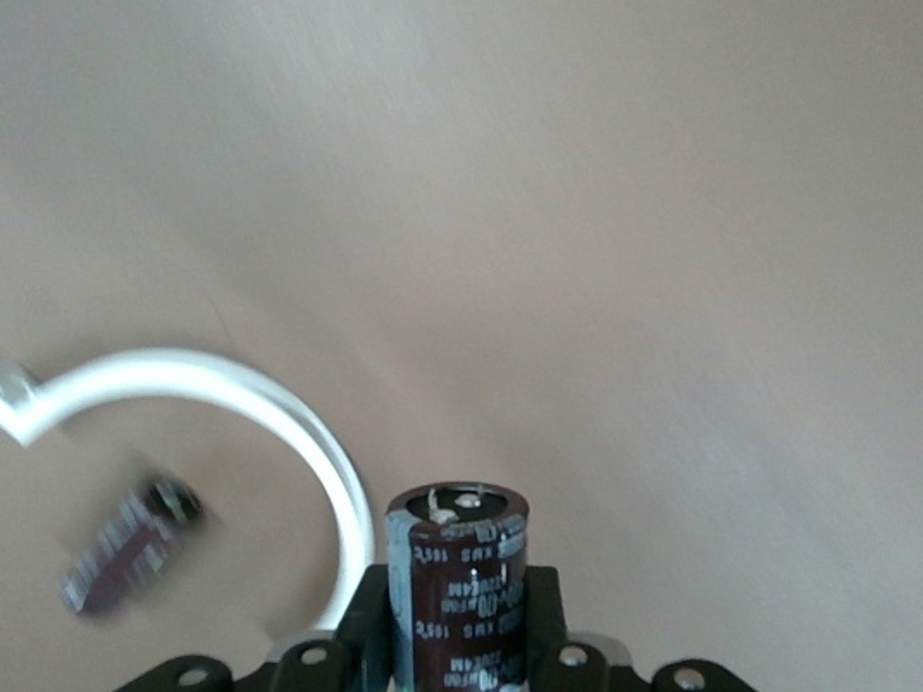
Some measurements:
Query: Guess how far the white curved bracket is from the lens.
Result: approximately 267 mm
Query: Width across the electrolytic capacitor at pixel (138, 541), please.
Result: approximately 28 mm
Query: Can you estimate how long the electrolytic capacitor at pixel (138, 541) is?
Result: approximately 68 mm
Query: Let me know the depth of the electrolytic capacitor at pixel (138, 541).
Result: approximately 279 mm
